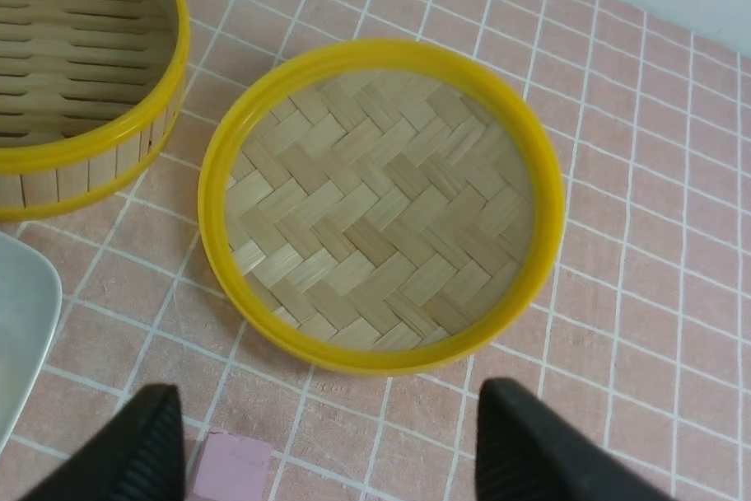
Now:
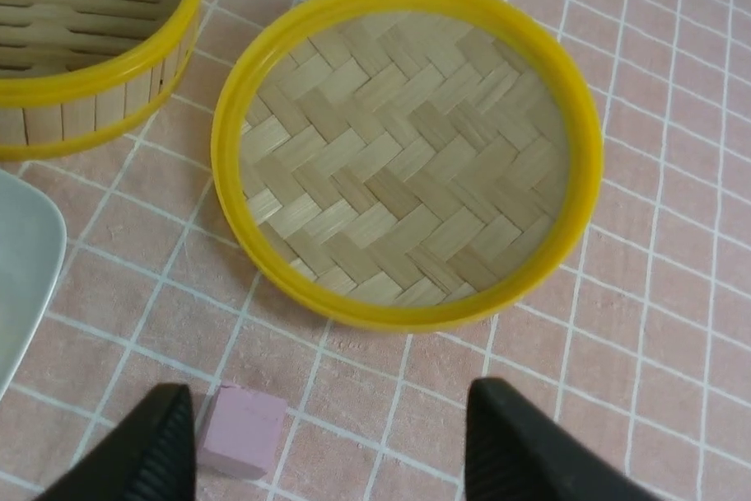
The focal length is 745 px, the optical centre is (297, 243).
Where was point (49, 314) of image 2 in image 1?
[47, 367]
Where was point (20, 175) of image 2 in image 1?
[17, 236]
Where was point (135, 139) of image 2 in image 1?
[126, 197]
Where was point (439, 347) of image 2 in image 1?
[418, 387]
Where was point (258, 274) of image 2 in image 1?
[244, 323]
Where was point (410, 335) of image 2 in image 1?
[390, 378]
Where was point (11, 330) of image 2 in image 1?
[10, 384]
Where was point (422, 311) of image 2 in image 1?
[400, 353]
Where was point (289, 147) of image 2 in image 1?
[272, 199]
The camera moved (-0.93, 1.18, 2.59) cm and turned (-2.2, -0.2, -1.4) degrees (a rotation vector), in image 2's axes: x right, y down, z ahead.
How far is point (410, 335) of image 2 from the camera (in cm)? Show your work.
Same point in image 1: (390, 378)
Lens distortion: small
Corrected for the turn = (390, 378) rotated by (2.2, 0.2, 1.4) degrees = (389, 351)
Shift in x = 389 - 410 = -21 px
Pixels from centre = 389 - 297 = 92 px
Depth = (focal length * move right - pixels from centre * move ahead) / shift = (745 * (-0.93) - 92 * 2.59) / (-21) = (-692.85 - 238.28) / (-21) = -931.13 / (-21) = 44.3 cm
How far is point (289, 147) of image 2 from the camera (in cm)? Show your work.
Same point in image 1: (272, 199)
Lens distortion: small
Corrected for the turn = (272, 199) rotated by (2.2, 0.2, 1.4) degrees = (276, 170)
Shift in y = 170 - 147 = 23 px
Pixels from centre = 170 - 243 = -73 px
Depth = (focal length * move down - pixels from centre * move ahead) / shift = (745 * 1.18 - (-73) * 2.59) / 23 = (879.1 - (-189.07)) / 23 = 1068.17 / 23 = 46.4 cm
